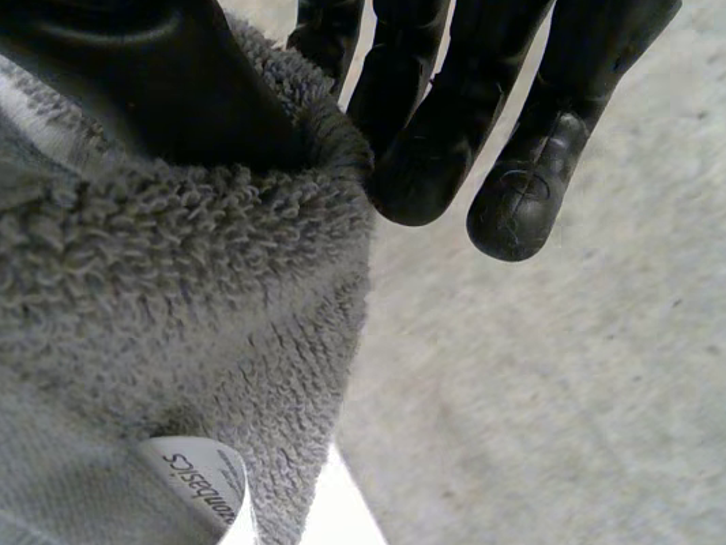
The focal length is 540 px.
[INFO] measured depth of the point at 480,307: 66.3 cm
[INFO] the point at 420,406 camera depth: 68.8 cm
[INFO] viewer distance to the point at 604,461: 60.9 cm
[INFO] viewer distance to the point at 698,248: 58.2 cm
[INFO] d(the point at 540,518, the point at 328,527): 24.5 cm
